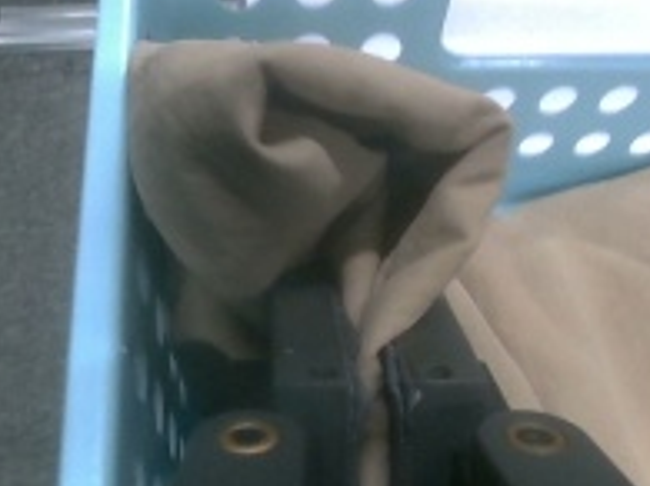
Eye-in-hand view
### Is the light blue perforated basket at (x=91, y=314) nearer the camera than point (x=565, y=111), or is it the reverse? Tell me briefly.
Looks like the light blue perforated basket at (x=91, y=314).

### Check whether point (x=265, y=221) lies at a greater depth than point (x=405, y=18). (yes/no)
No

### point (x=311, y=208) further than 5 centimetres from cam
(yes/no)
Yes

